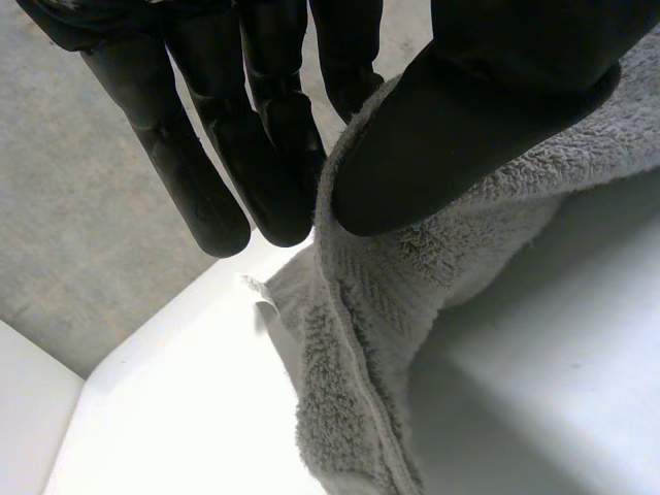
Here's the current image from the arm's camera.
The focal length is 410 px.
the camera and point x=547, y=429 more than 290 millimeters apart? no
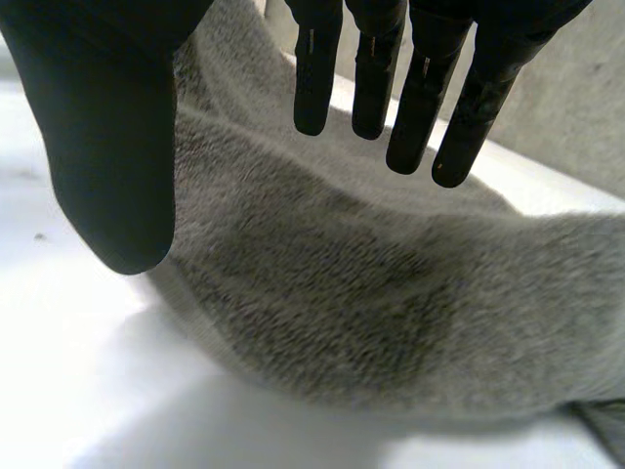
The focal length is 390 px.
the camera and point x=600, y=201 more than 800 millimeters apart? no
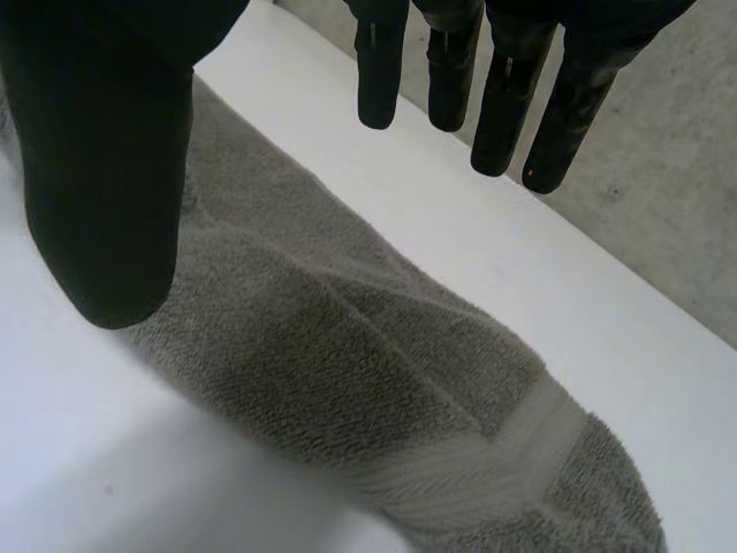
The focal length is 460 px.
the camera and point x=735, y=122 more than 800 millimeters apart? no
